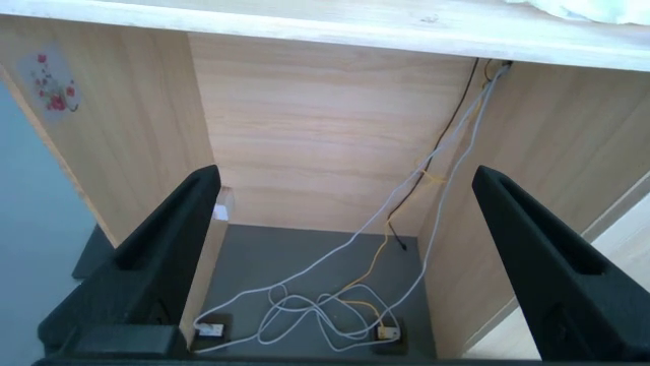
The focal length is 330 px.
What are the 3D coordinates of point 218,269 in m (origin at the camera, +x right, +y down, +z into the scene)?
(-0.369, 0.278, 1.184)

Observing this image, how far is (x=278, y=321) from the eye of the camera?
109.8cm

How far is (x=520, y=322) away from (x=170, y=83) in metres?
0.92

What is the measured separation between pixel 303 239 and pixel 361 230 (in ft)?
0.73

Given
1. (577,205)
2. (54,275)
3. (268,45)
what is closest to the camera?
(577,205)

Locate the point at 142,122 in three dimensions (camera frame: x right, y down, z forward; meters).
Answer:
(-0.339, -0.123, 0.634)

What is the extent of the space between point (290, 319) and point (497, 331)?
601 mm

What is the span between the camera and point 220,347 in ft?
3.42

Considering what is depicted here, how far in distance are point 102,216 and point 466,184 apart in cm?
86.0

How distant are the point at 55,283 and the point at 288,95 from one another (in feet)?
3.19

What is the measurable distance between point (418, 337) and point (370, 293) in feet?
0.66

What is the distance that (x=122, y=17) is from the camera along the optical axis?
27.8 centimetres

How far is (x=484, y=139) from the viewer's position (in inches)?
34.33

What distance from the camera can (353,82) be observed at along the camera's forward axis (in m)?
0.88

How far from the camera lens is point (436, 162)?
1050mm

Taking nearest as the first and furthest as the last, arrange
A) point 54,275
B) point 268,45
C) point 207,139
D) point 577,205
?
1. point 577,205
2. point 268,45
3. point 207,139
4. point 54,275

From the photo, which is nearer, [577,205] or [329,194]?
[577,205]

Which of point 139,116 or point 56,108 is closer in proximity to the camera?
point 56,108

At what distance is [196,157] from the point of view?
3.028 ft

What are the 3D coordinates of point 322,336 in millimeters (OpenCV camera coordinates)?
(-11, 462, 1083)

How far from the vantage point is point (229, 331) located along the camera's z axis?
106.7 centimetres

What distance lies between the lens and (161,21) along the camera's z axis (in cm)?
27.8

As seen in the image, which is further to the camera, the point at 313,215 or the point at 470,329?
the point at 313,215
